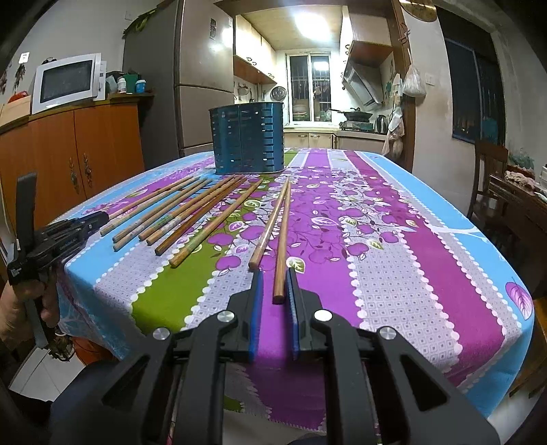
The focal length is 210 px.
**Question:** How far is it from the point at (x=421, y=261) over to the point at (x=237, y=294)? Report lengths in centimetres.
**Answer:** It comes to 14 centimetres.

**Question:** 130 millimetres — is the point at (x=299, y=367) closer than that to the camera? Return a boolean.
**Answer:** True

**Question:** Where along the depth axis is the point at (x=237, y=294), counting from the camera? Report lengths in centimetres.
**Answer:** Around 10 centimetres.

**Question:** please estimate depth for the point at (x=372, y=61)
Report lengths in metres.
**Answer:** Approximately 1.55 metres.

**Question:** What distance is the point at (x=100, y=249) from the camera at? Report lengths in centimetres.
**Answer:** It's roughly 17 centimetres from the lens.

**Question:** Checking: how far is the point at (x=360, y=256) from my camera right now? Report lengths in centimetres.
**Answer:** About 15 centimetres from the camera.

